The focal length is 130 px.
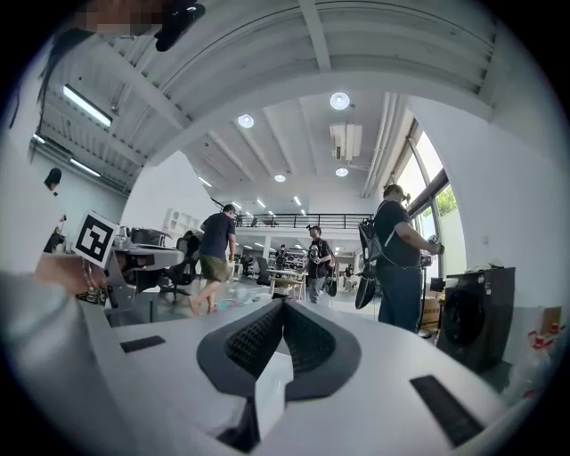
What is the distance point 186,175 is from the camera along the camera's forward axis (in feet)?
11.482

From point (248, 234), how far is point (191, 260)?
17.633 ft

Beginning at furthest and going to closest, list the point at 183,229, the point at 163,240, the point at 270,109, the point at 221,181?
the point at 221,181 > the point at 270,109 > the point at 183,229 > the point at 163,240

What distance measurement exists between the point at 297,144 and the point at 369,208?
4945mm

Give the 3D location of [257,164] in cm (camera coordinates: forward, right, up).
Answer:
(680.5, -151.6, 364.7)

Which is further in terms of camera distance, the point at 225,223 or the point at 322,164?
the point at 322,164

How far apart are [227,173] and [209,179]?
5.310ft

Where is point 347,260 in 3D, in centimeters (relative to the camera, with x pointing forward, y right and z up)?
(734.1, 363.8, -173.1)

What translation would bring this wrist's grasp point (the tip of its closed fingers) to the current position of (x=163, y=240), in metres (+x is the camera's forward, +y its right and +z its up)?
(1.929, -2.324, -0.120)

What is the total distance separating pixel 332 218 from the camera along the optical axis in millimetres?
6846

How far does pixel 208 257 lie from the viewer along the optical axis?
5.610 ft

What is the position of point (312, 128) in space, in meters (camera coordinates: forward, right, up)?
(4.508, 1.052, 4.056)

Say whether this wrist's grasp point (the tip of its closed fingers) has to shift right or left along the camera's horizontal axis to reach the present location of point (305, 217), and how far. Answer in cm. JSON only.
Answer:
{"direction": "right", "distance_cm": 112.3}

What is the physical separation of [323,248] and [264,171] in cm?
658.8

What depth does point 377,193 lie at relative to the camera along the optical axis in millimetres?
5766

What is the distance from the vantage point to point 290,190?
7746 millimetres

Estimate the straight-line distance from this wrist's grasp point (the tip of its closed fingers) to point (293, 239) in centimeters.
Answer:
699.7

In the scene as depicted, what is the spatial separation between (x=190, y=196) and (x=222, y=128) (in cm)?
350.7

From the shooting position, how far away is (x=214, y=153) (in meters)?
5.855

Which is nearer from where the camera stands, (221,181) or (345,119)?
(345,119)

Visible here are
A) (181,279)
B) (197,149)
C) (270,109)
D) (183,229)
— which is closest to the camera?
(181,279)

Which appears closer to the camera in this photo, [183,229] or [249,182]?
[183,229]

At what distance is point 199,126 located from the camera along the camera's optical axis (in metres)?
1.320

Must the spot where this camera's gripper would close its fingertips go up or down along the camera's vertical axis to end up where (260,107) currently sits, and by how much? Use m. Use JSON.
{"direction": "up", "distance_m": 1.390}

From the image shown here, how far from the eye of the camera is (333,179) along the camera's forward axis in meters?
7.190

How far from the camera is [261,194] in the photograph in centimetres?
796.2

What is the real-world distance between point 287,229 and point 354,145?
490.8 cm
